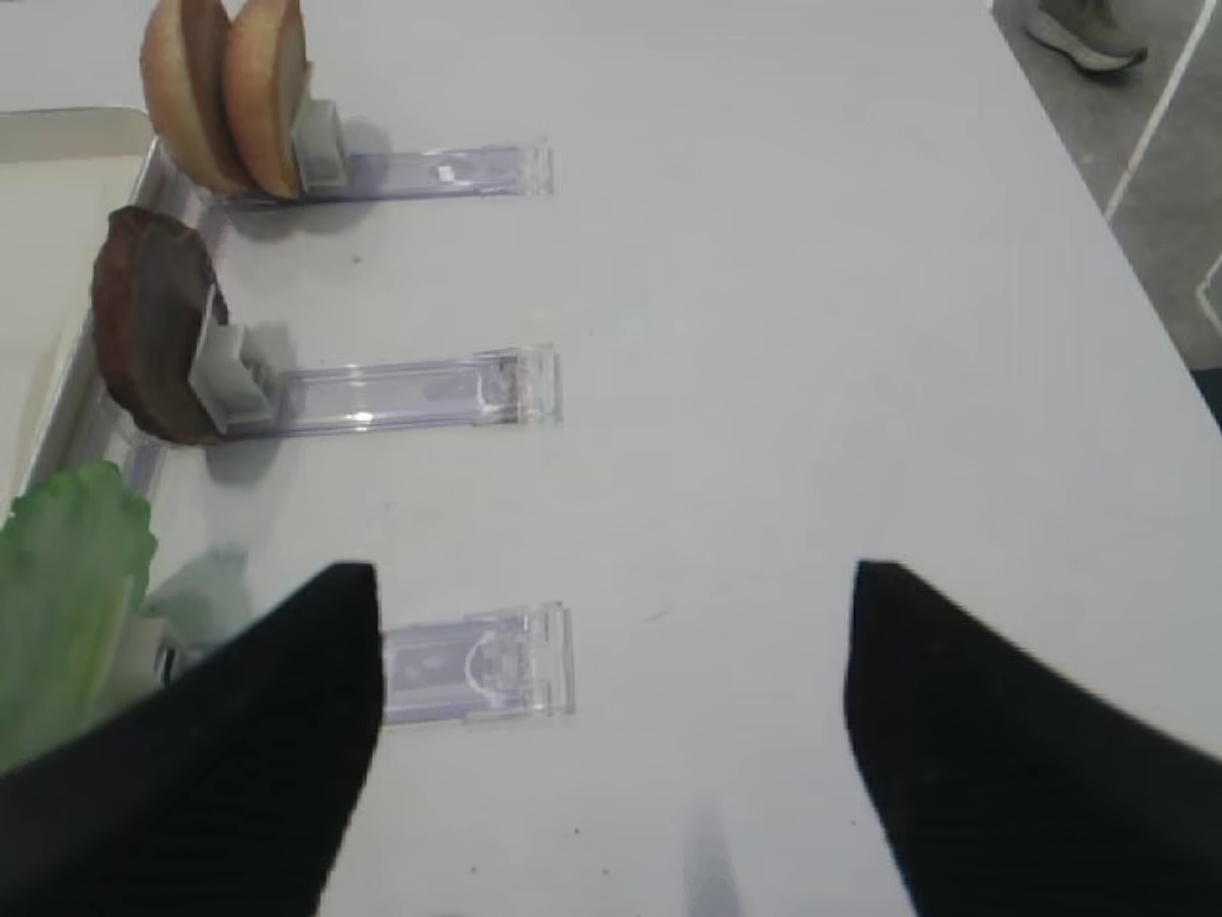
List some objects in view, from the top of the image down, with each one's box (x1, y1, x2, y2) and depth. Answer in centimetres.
1. gray shoe: [1027, 0, 1148, 73]; 202.0 cm
2. white tray: [0, 107, 153, 502]; 49.1 cm
3. clear plastic rail: [231, 141, 552, 208]; 49.4 cm
4. brown burger patty: [92, 206, 221, 445]; 33.4 cm
5. clear plastic rail: [225, 344, 561, 439]; 40.5 cm
6. green lettuce leaf: [0, 462, 157, 772]; 27.6 cm
7. clear plastic rail: [384, 604, 575, 724]; 32.9 cm

